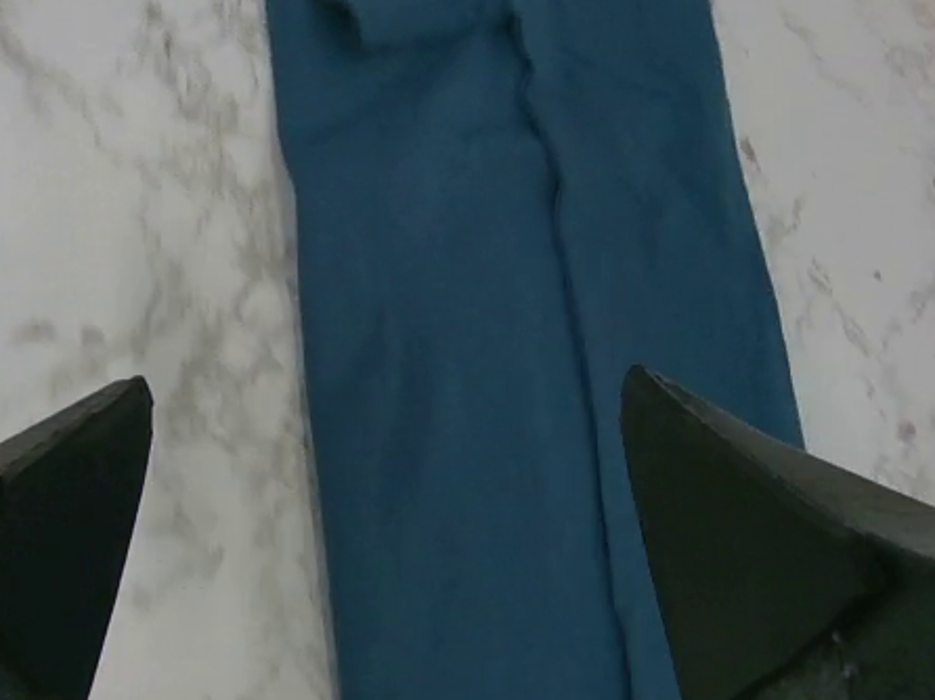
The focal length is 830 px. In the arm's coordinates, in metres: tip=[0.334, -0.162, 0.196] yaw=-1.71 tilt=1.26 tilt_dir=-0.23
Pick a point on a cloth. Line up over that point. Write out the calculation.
Cloth: at (527, 216)
Spot straight below the gripper: (259, 507)
Gap right in the image ~ 0.112 m
Gap up in the image ~ 0.130 m
Image right, in the arm's axes = (cos(yaw), sin(yaw)) = (cos(-1.71), sin(-1.71)) = (-0.139, -0.990)
Image up, in the arm's axes = (-sin(yaw), cos(yaw)) = (0.990, -0.139)
Move = gap right * image right + gap up * image up = 0.112 * (-0.139, -0.990) + 0.130 * (0.990, -0.139) = (0.113, -0.129) m
Target = tip + move = (0.334, -0.162) + (0.113, -0.129) = (0.447, -0.291) m
Length of the move = sqrt(0.113**2 + (-0.129)**2) = 0.171 m
Lined up to begin with (within 0.02 m)? 0.171 >= 0.02, so no
